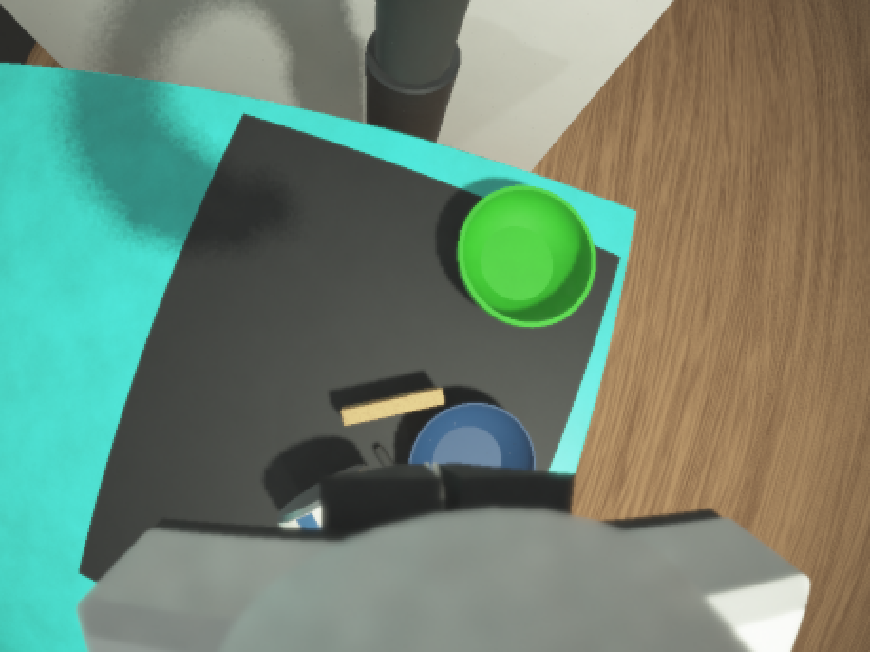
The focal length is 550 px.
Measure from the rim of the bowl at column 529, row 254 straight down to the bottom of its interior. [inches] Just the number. 1.5
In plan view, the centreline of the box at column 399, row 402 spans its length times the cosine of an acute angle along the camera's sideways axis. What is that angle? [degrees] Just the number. 13
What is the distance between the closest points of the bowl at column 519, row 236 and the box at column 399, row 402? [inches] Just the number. 2.8
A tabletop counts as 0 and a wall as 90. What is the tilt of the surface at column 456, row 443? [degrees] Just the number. 0
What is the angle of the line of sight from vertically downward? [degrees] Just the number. 8
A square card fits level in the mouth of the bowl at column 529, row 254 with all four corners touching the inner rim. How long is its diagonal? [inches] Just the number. 4.3
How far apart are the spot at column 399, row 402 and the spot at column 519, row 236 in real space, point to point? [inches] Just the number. 7.1
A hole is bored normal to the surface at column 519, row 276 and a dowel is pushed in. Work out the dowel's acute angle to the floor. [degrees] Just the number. 90
